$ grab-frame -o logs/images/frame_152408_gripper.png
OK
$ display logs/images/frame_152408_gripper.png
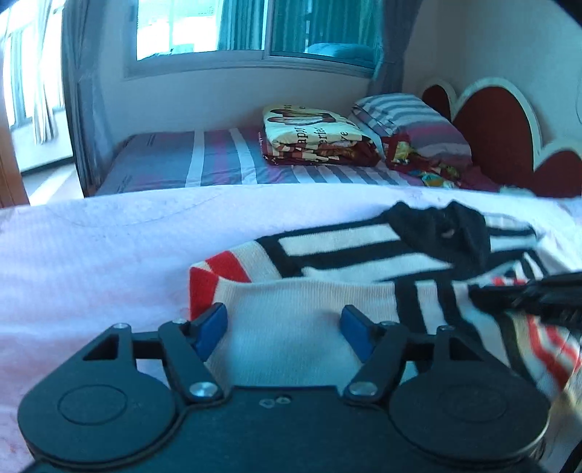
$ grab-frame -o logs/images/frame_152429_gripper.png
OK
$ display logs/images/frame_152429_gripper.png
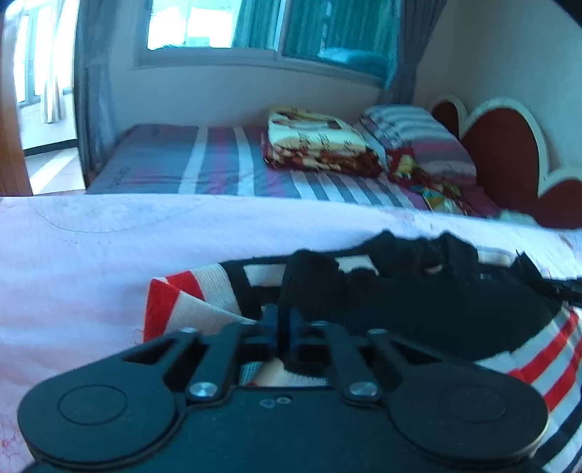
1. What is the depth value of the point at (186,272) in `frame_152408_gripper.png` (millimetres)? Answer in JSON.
{"answer_mm": 181}
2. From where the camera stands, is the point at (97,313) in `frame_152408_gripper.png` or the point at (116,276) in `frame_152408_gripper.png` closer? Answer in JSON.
{"answer": "point at (97,313) in `frame_152408_gripper.png`"}
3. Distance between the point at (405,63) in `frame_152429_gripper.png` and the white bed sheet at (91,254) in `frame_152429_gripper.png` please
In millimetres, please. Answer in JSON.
{"answer_mm": 1894}
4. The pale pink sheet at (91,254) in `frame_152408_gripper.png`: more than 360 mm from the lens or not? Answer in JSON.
{"answer": false}
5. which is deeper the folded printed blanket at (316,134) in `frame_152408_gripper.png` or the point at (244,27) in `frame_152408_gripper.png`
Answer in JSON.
{"answer": "point at (244,27) in `frame_152408_gripper.png`"}
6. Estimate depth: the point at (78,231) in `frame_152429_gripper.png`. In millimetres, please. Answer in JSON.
{"answer_mm": 205}
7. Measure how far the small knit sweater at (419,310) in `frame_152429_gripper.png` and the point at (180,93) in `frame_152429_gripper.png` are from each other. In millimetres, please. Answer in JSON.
{"answer_mm": 1587}
